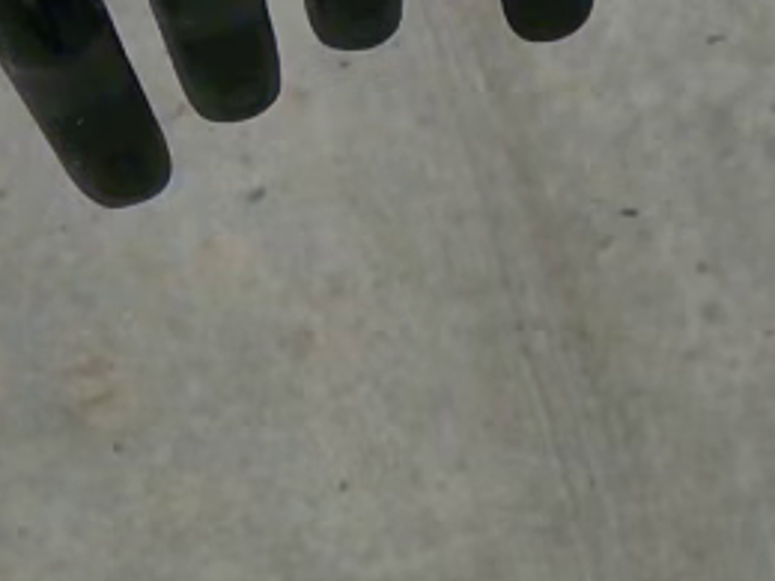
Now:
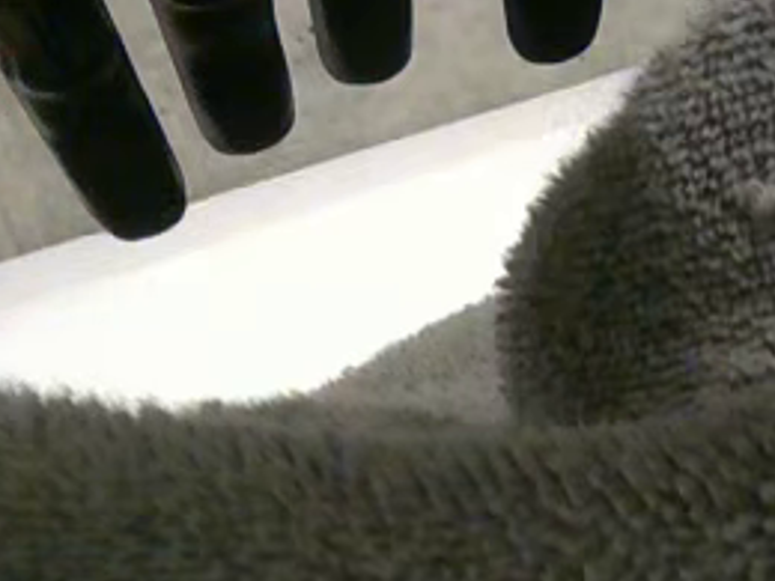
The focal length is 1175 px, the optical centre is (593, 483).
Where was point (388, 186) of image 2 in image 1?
out of view
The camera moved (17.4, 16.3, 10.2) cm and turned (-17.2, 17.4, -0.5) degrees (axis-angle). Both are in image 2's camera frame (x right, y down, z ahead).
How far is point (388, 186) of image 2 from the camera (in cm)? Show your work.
Match in image 1: out of view, so can't triangulate
Depth by eye ≈ 67.9 cm
